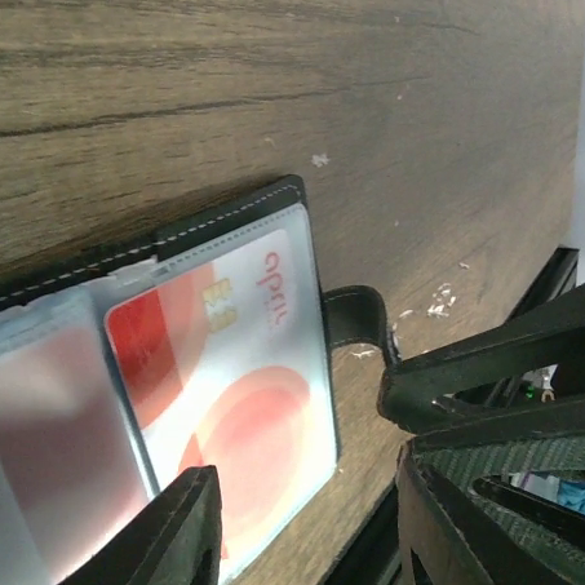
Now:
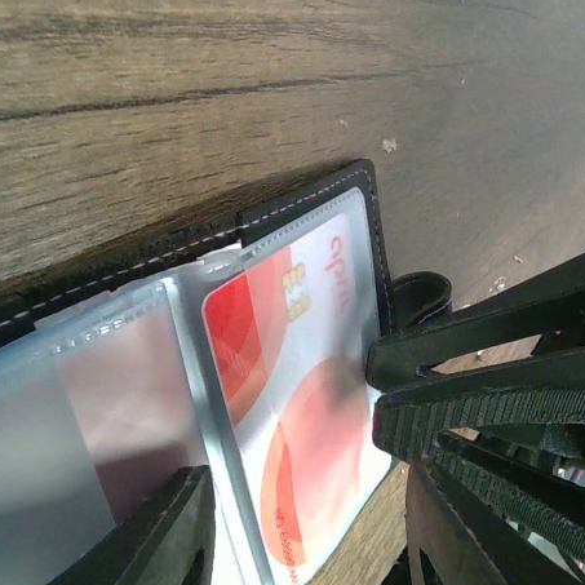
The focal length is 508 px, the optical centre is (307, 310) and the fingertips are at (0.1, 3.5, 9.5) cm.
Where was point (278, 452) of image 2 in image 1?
[199, 454]
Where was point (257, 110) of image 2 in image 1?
[176, 131]
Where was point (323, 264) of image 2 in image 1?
[254, 278]
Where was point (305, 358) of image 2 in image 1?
[230, 368]
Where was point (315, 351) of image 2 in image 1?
[244, 361]
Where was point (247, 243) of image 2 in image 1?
[162, 259]
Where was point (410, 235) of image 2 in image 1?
[343, 246]
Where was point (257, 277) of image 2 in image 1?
[171, 291]
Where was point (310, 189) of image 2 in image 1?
[232, 205]
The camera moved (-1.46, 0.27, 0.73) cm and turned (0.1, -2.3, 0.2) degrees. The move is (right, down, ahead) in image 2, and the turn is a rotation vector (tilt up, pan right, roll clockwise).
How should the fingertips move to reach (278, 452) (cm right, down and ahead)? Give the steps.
In image 1: (199, 454)
Lens distortion: small
With the camera's turn undone = (199, 454) rotated by (-0.1, 2.3, -0.2) degrees = (221, 454)
Parallax in x = 221 − 278 = -57 px
Pixels from centre = 221 − 307 = -86 px
Depth = (focal length × move right − pixels from centre × move ahead) / parallax = (508 × (-1.46) − (-86) × 0.73) / (-57) = (-741.68 − (-62.78)) / (-57) = -678.9 / (-57) = 11.9 cm
Right of the camera = (x − centre x) × depth / focal length = (278 − 307) × 11.9 / 508 = -0.7 cm
Down from the camera = (y − centre y) × depth / focal length = (452 − 310) × 11.9 / 508 = 3.3 cm
From the fingertips = (right, down, depth) − fingertips = (-0.7, 3.3, 11.9) − (0.1, 3.5, 9.5) = (-0.8, -0.2, 2.4) cm
Is that point where the fingertips would close? no
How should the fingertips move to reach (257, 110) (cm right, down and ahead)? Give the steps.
In image 1: (176, 131)
Lens distortion: small
With the camera's turn undone = (176, 131) rotated by (-0.1, 2.3, -0.2) degrees = (197, 134)
Parallax in x = 197 − 257 = -60 px
Pixels from centre = 197 − 307 = -110 px
Depth = (focal length × move right − pixels from centre × move ahead) / parallax = (508 × (-1.46) − (-110) × 0.73) / (-60) = (-741.68 − (-80.3)) / (-60) = -661.38 / (-60) = 11.0 cm
Right of the camera = (x − centre x) × depth / focal length = (257 − 307) × 11.0 / 508 = -1.1 cm
Down from the camera = (y − centre y) × depth / focal length = (110 − 310) × 11.0 / 508 = -4.3 cm
From the fingertips = (right, down, depth) − fingertips = (-1.1, -4.3, 11.0) − (0.1, 3.5, 9.5) = (-1.2, -7.8, 1.5) cm
Is that point where the fingertips would close? no
